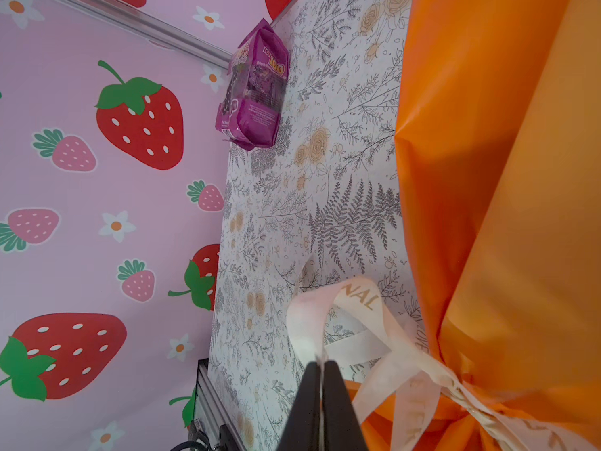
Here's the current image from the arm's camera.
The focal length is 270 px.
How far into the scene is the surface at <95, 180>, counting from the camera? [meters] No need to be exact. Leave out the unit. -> 0.60
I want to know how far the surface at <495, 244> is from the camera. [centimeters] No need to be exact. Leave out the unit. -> 11
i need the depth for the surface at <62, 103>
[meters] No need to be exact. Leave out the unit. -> 0.57
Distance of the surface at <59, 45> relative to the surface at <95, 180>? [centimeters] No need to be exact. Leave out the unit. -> 24
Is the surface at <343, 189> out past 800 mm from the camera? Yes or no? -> No.
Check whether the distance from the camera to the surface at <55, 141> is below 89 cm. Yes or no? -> Yes.
